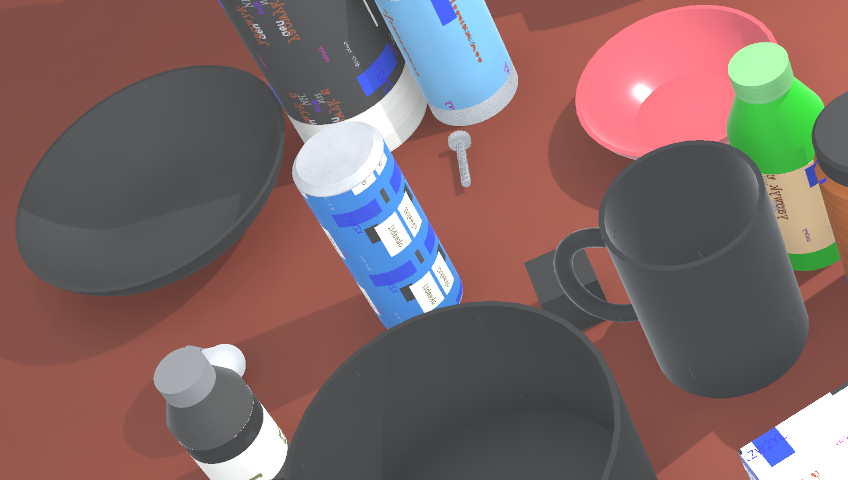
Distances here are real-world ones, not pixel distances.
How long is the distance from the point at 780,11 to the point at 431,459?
0.363 metres

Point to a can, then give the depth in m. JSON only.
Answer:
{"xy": [375, 222], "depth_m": 0.914}

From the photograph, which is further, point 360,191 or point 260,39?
point 260,39

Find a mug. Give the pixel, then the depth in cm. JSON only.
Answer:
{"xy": [708, 302], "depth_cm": 82.4}

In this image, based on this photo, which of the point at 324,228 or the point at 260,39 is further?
the point at 260,39

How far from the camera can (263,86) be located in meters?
1.116

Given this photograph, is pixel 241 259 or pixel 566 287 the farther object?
pixel 241 259

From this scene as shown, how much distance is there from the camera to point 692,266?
2.639ft

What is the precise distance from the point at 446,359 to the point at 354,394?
0.052m

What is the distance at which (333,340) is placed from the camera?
1.009m

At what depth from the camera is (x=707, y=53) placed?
1.034m

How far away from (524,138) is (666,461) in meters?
0.267

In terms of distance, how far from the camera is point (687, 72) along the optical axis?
1.039 meters

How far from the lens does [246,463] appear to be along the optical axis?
92.1cm

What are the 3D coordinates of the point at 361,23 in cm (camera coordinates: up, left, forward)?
(13.2, 3.8, 103.7)

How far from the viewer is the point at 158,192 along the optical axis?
3.771 feet

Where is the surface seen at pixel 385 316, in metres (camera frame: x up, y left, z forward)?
(-0.044, 0.022, 0.977)

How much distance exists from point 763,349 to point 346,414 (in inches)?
8.45

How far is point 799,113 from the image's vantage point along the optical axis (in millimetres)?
844
